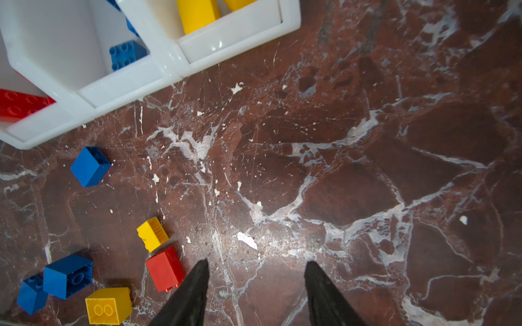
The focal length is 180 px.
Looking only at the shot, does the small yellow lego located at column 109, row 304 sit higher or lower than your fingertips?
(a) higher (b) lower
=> b
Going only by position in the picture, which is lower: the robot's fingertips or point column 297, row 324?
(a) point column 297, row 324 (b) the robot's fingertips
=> a
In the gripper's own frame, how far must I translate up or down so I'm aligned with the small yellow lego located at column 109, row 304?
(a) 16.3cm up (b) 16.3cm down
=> b
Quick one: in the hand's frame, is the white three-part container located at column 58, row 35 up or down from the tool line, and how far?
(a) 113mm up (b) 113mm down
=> a
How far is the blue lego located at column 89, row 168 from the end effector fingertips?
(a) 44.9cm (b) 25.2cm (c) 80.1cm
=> b
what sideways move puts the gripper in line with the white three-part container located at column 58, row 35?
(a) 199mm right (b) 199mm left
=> b
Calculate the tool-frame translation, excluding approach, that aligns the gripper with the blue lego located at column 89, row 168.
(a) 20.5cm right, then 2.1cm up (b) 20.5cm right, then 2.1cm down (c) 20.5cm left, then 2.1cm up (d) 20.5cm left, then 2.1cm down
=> d
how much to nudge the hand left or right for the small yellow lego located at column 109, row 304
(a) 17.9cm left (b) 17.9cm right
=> a
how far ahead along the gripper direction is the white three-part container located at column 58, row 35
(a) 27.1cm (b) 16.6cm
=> b
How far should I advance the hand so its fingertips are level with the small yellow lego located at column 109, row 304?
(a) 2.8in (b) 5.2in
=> a
